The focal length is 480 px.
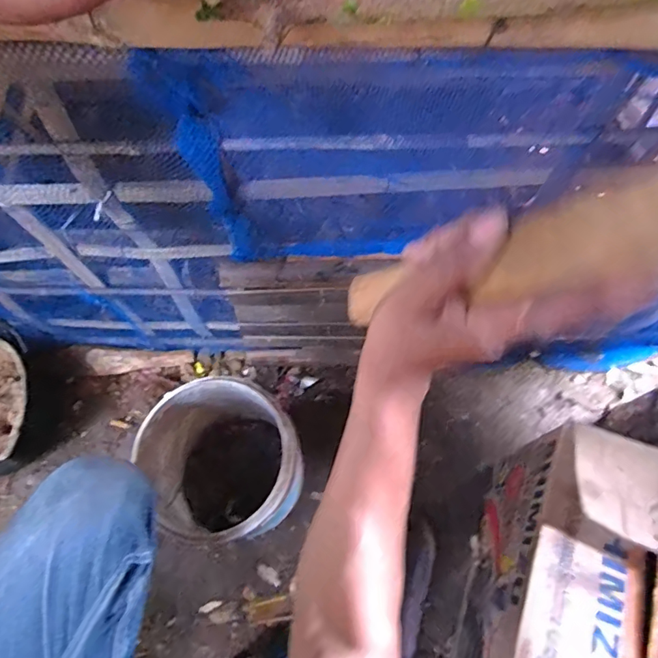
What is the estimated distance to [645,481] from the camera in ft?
1.502

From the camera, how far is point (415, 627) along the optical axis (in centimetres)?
63.3

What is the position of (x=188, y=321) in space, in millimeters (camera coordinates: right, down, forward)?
(-204, -11, 693)

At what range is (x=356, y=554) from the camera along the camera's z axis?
0.312 metres

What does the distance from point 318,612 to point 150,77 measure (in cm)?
38.4

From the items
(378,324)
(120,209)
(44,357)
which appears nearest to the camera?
(378,324)

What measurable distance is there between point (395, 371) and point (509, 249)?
3.81 inches

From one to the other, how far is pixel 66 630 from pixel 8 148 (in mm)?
388

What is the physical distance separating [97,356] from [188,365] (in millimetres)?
143

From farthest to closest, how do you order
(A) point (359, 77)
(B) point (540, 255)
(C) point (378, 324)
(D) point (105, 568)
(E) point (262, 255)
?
(E) point (262, 255)
(D) point (105, 568)
(A) point (359, 77)
(C) point (378, 324)
(B) point (540, 255)

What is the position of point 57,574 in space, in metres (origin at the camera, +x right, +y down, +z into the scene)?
(-0.219, 0.198, 0.384)

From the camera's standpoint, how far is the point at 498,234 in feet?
0.730

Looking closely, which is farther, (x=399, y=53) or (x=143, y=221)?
(x=143, y=221)

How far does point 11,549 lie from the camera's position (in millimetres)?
391

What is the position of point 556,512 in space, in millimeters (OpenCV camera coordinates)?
(219, 176, 458)

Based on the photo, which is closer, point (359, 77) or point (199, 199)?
point (359, 77)

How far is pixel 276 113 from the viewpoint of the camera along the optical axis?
0.347 meters

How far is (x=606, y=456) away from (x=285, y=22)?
47.0cm

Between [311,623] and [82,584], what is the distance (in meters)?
0.198

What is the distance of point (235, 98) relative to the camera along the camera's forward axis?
0.332 m

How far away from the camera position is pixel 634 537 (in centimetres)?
41.9

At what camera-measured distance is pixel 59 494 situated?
40.5 cm

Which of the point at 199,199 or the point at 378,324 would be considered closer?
the point at 378,324
